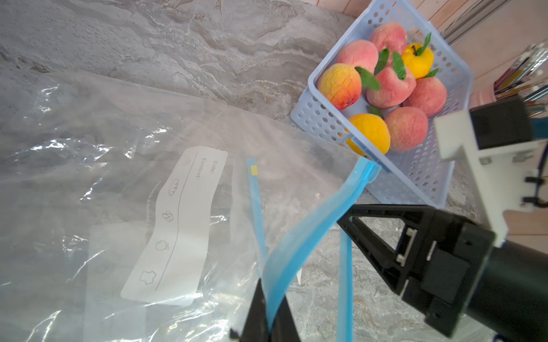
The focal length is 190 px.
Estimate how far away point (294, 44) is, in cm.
35.9
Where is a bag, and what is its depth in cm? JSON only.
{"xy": [168, 197], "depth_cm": 23.1}
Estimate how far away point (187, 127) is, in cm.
26.1
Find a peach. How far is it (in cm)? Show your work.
Position in the image: (406, 120)
Endpoints: (403, 107), (412, 148)
Size in pixels = sqrt((412 - 403)^2 + (148 - 107)^2) = 42 px
Actual size ≈ 6.8 cm
Distance = focal length * actual size / size in pixels = 190 * 6.8 / 42 = 30.8 cm
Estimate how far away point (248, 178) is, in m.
0.268
